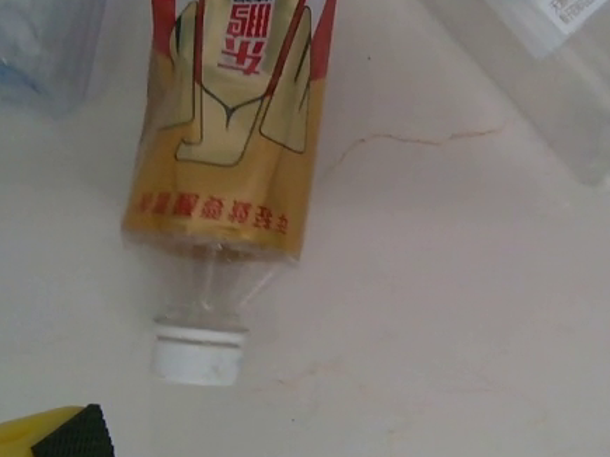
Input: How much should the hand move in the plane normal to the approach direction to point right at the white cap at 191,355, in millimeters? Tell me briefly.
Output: Move 59 mm to the left and 42 mm down.
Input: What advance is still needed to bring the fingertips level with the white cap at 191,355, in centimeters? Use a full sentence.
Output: In the pointing direction, the distance still to close between the jaws and the white cap at 191,355 is 7.2 cm.
